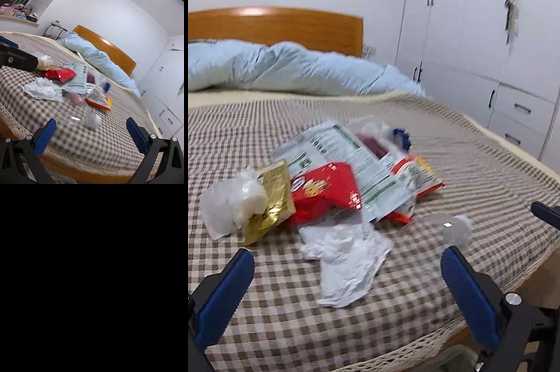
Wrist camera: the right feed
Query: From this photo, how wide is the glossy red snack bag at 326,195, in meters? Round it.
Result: Just about 0.07 m.
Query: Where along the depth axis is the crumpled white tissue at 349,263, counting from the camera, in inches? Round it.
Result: Somewhere near 8 in.
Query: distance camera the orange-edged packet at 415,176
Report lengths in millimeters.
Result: 295 mm from the camera.
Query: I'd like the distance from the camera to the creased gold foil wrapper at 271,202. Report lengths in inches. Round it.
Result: Depth: 9 in.
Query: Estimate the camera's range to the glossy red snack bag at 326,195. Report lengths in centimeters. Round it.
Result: Depth: 23 cm.
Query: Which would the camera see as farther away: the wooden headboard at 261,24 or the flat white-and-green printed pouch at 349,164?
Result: The wooden headboard lies farther out.
